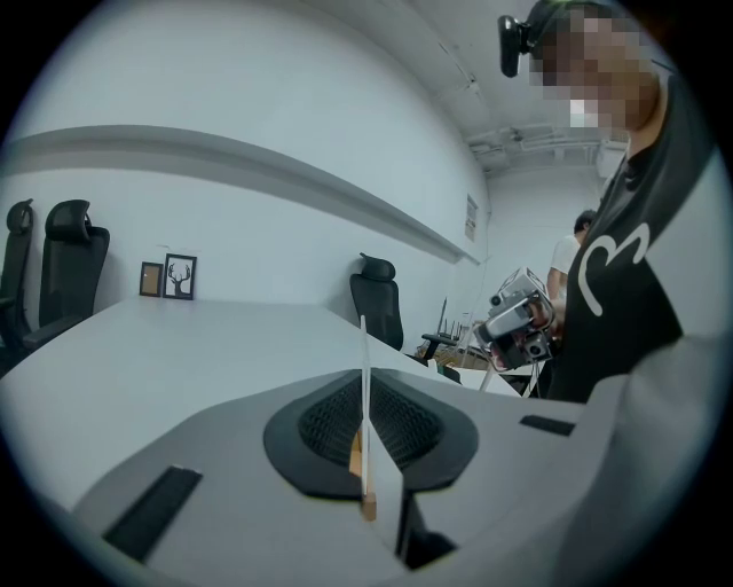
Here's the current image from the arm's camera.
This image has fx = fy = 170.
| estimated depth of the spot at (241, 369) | 29.7 cm |
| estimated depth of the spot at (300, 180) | 79.2 cm |
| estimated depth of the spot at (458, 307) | 217.6 cm |
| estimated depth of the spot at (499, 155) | 167.8 cm |
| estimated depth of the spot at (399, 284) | 137.5 cm |
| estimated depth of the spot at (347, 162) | 79.0 cm |
